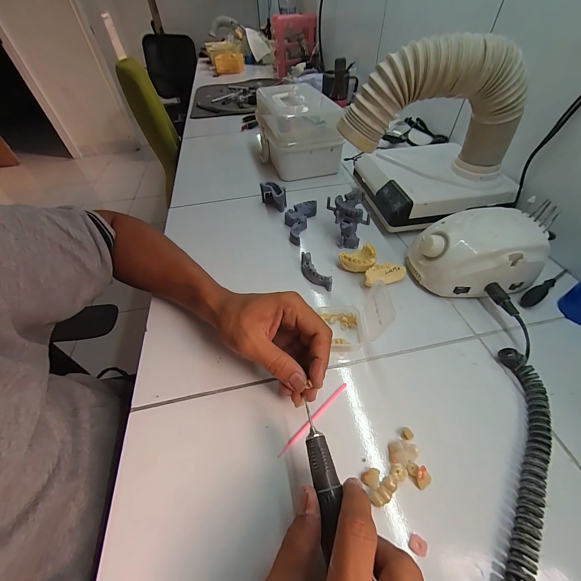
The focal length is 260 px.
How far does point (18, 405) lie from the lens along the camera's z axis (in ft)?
0.692

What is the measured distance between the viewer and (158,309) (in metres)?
0.354

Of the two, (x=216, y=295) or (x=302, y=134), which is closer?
(x=216, y=295)

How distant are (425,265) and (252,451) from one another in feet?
1.004

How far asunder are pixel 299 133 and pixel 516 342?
0.513 metres

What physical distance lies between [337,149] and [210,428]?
55.8 centimetres

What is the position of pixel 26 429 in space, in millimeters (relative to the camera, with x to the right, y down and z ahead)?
(-210, 111, 206)

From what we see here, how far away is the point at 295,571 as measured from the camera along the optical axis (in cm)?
15.7

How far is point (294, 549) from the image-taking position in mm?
165

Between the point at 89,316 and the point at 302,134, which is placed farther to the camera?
the point at 302,134

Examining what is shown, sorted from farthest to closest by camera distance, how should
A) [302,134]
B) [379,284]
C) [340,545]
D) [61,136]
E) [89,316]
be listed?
1. [61,136]
2. [302,134]
3. [89,316]
4. [379,284]
5. [340,545]

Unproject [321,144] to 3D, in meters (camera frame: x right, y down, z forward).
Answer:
(0.065, -0.306, 0.539)

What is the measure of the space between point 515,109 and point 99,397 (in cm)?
67.3

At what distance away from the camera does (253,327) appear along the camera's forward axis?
9.77 inches

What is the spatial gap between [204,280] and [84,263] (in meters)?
0.131

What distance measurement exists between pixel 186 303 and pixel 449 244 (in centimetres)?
33.8

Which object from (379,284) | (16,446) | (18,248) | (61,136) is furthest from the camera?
(61,136)

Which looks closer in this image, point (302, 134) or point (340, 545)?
point (340, 545)

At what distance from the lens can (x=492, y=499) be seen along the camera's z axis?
0.709 feet

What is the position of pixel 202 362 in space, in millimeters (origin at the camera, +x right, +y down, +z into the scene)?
(-104, 85, 307)

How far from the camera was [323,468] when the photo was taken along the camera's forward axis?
190 millimetres

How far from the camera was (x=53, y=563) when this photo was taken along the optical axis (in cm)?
21.9

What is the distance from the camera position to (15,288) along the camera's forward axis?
0.722 feet
